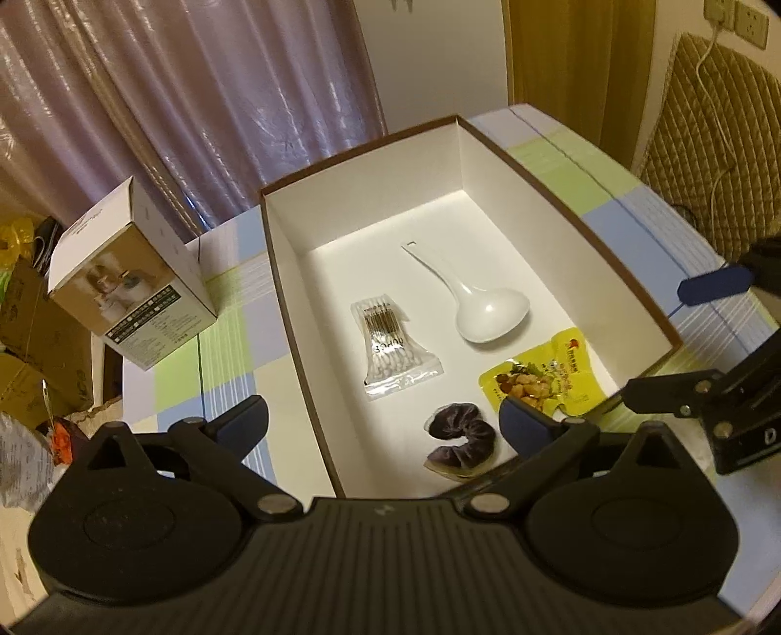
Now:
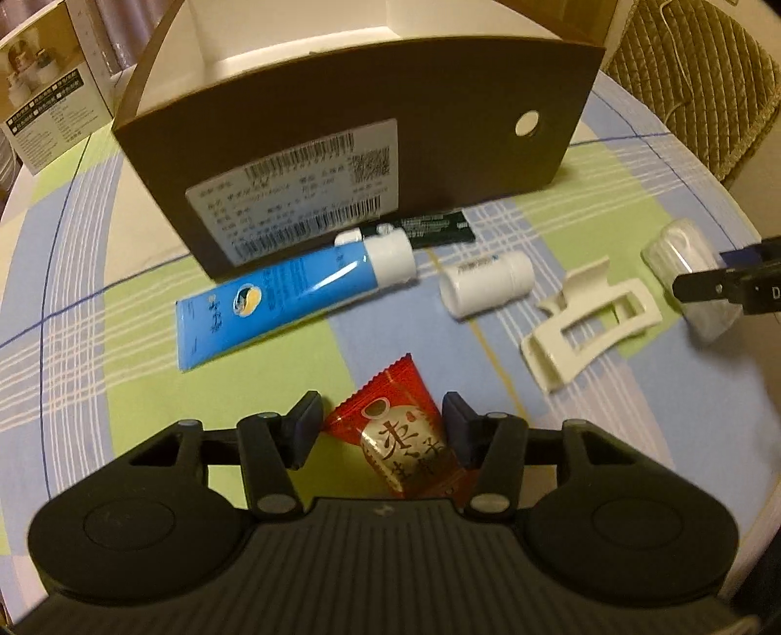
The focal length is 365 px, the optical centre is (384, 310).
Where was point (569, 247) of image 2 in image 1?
hidden
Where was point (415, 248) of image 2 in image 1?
hidden
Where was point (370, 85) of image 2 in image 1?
[516, 463]
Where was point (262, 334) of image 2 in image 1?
hidden
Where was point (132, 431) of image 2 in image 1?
hidden
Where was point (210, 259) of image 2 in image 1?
hidden
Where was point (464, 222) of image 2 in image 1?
hidden
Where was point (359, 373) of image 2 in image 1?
hidden
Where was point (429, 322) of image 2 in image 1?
hidden
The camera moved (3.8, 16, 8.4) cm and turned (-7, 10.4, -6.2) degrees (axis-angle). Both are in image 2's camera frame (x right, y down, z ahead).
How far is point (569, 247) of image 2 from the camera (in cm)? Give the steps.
In image 1: hidden, so can't triangulate
Depth by eye: about 21.5 cm
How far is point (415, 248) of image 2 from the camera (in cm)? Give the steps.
In image 1: hidden, so can't triangulate
Depth by eye: about 21.1 cm
